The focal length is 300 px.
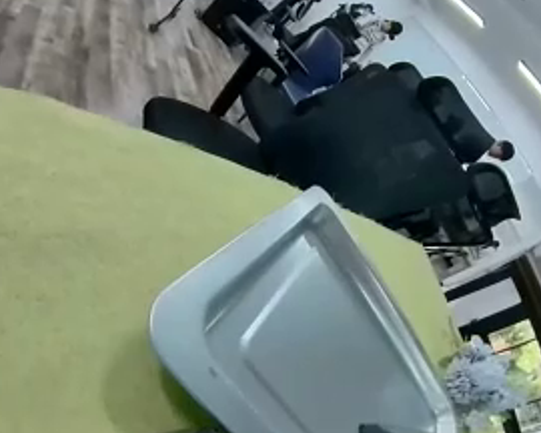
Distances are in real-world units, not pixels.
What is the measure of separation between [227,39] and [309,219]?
3175 millimetres

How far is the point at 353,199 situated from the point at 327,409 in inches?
33.66

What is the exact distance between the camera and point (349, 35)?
260.5 centimetres

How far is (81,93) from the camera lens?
1.194m

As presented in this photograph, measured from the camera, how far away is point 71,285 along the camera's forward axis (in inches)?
3.82

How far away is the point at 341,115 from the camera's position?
1.050 metres

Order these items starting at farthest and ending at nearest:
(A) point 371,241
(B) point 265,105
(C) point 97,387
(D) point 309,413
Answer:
(B) point 265,105 → (A) point 371,241 → (D) point 309,413 → (C) point 97,387

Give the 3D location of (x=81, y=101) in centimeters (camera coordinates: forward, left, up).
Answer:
(117.0, 78.4, 50.5)

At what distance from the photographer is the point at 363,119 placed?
1036 millimetres

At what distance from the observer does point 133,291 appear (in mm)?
114

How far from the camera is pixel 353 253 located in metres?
0.265

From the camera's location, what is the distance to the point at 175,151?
18.6 cm

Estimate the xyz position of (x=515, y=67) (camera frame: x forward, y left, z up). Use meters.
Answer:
(3.746, -3.648, 2.478)

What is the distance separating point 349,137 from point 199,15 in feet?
8.739

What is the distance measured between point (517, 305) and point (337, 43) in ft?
5.973

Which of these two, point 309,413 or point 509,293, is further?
point 509,293

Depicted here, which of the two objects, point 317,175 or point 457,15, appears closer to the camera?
point 317,175

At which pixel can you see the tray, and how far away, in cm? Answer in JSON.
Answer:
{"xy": [305, 345], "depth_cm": 17.5}
